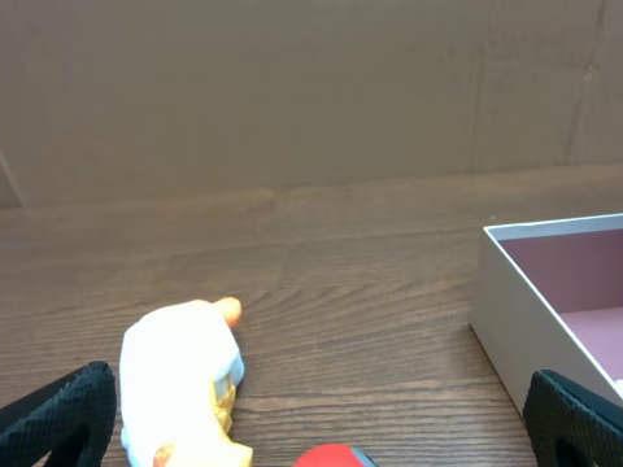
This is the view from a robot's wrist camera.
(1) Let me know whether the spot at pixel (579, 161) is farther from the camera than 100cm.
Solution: no
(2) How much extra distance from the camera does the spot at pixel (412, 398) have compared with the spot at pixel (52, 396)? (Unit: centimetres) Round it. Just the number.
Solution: 21
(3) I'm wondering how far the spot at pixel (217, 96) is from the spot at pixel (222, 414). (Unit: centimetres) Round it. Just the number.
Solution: 42
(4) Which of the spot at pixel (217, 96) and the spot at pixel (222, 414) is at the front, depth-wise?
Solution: spot at pixel (222, 414)
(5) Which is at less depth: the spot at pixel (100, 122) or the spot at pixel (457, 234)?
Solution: spot at pixel (457, 234)
